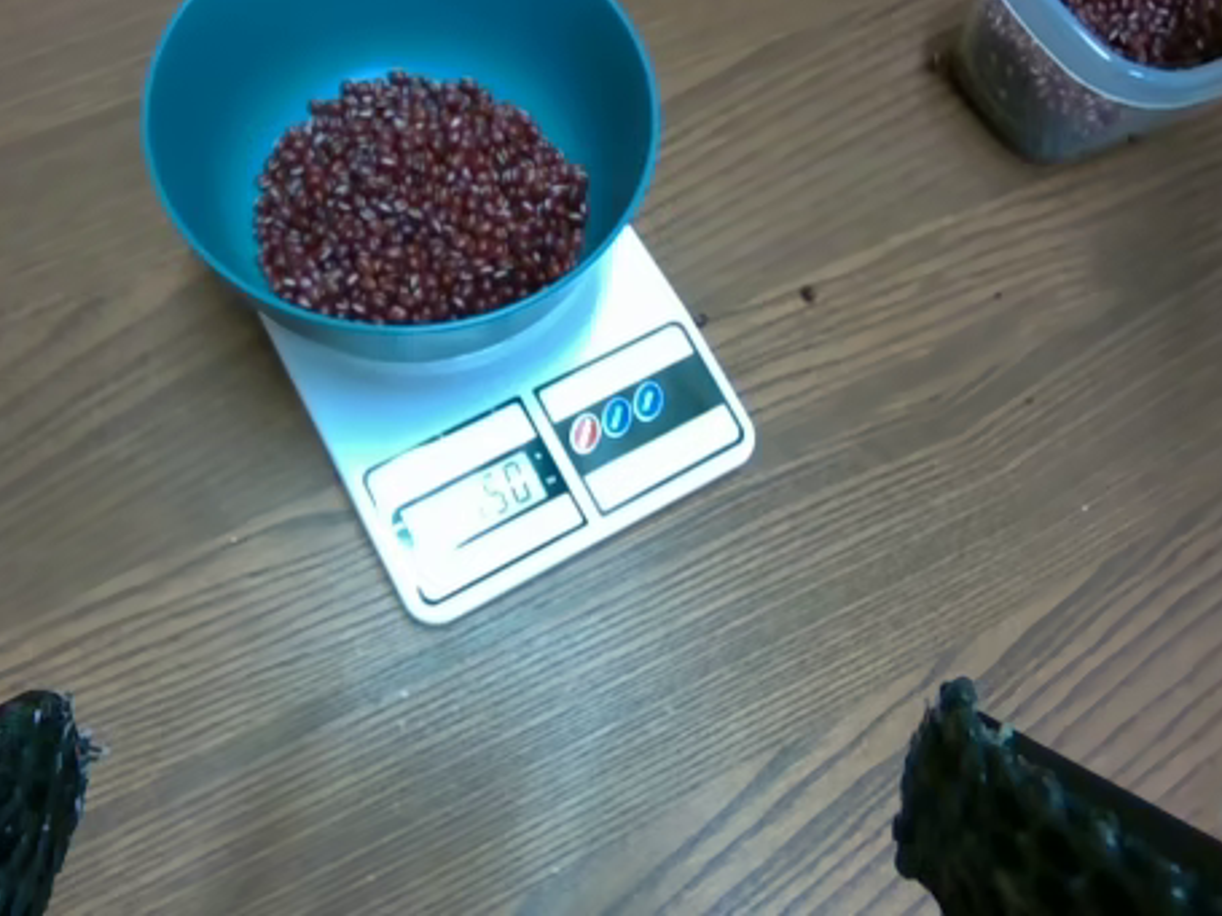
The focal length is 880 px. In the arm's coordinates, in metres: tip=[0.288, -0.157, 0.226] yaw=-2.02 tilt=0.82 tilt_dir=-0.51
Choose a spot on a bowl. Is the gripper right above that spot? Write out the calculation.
Bowl: at (299, 20)
Going straight down, the gripper lands at: (462, 760)
Gap right in the image ~ -0.070 m
Gap up in the image ~ 0.258 m
Image right, in the arm's axes = (cos(yaw), sin(yaw)) = (cos(-2.02), sin(-2.02)) = (-0.434, -0.901)
Image up, in the arm's axes = (-sin(yaw), cos(yaw)) = (0.901, -0.434)
Move = gap right * image right + gap up * image up = -0.070 * (-0.434, -0.901) + 0.258 * (0.901, -0.434) = (0.263, -0.049) m
Goal = tip + move = (0.288, -0.157) + (0.263, -0.049) = (0.551, -0.206) m
Length of the move = sqrt(0.263**2 + (-0.049)**2) = 0.268 m
Lined up (within 0.02 m)? 0.268 >= 0.02, so no
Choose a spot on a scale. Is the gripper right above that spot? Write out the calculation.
Scale: at (514, 447)
Going straight down, the gripper lands at: (462, 760)
Gap right in the image ~ 0.016 m
Gap up in the image ~ 0.112 m
Image right, in the arm's axes = (cos(yaw), sin(yaw)) = (cos(-2.02), sin(-2.02)) = (-0.434, -0.901)
Image up, in the arm's axes = (-sin(yaw), cos(yaw)) = (0.901, -0.434)
Move = gap right * image right + gap up * image up = 0.016 * (-0.434, -0.901) + 0.112 * (0.901, -0.434) = (0.094, -0.063) m
Goal = tip + move = (0.288, -0.157) + (0.094, -0.063) = (0.382, -0.220) m
Length of the move = sqrt(0.094**2 + (-0.063)**2) = 0.113 m
Lined up (within 0.02 m)? 0.113 >= 0.02, so no
